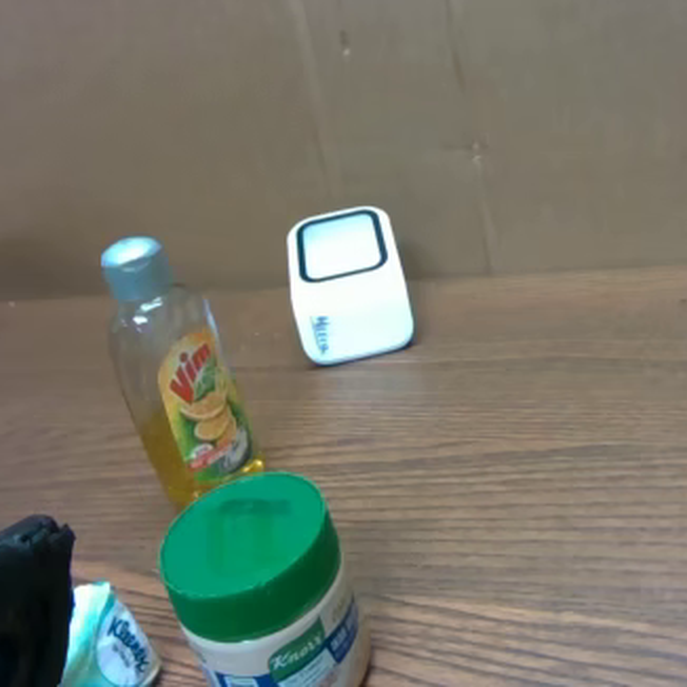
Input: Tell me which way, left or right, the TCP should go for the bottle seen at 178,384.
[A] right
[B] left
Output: [B] left
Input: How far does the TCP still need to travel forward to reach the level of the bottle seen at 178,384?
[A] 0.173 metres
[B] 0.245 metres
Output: [B] 0.245 metres
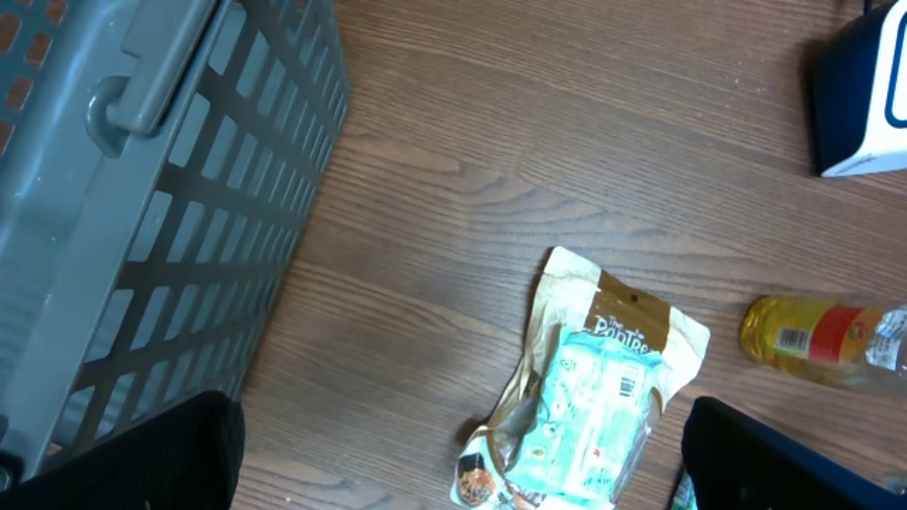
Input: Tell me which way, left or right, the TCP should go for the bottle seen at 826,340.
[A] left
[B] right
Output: [B] right
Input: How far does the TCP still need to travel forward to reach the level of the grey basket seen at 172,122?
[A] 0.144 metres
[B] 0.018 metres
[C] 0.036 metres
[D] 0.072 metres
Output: [D] 0.072 metres
